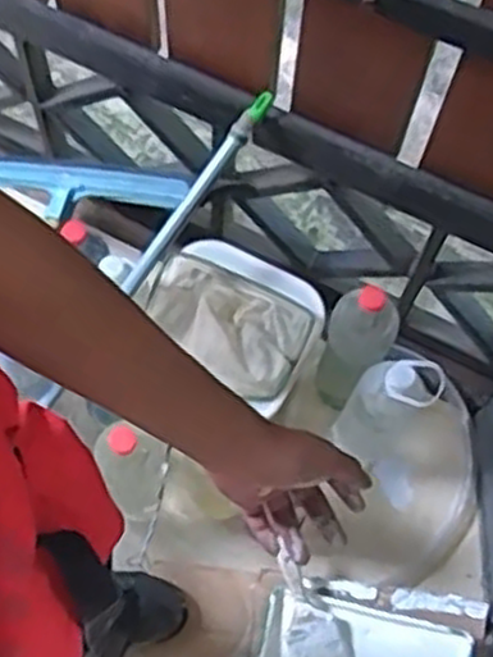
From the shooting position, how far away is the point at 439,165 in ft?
3.80

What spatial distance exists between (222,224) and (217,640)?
62.5cm

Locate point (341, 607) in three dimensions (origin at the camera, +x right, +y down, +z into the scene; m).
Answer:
(0.132, 0.392, 1.296)

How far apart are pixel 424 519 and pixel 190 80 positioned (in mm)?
715

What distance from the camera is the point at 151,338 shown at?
522 mm

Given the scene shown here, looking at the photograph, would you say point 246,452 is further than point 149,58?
No

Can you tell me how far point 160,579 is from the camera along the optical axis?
1319 mm

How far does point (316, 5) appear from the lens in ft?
3.43

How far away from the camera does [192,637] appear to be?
1290 mm

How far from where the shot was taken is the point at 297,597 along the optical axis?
4.171ft

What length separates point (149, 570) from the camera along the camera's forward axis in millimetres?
1330

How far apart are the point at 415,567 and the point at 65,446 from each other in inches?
36.31

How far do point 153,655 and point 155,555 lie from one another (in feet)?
0.47

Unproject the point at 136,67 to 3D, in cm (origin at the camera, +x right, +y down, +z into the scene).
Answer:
(-14.0, -32.9, 117.9)

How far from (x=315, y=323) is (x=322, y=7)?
39.2 centimetres

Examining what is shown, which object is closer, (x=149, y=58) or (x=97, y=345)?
(x=97, y=345)

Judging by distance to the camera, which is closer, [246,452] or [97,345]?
[97,345]

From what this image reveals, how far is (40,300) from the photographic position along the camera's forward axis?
0.46 metres

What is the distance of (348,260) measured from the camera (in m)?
1.40

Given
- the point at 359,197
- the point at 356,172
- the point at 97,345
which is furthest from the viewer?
the point at 359,197

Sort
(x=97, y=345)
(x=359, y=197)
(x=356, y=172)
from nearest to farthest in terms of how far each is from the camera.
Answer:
1. (x=97, y=345)
2. (x=356, y=172)
3. (x=359, y=197)

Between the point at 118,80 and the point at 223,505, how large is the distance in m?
0.61

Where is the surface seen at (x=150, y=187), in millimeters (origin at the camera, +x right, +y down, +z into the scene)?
(-133, -192, 1270)
